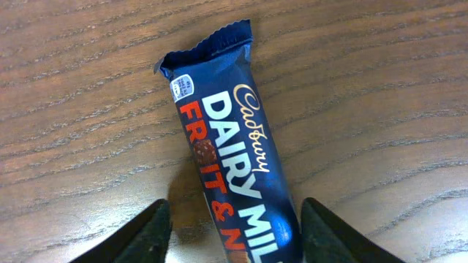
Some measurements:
Operator: Distance, please: fingertips to the bar seen at (227, 139). Answer in a sentence.
Robot: From the fingertips, the distance to the bar seen at (227, 139) comes to 3.4 centimetres.
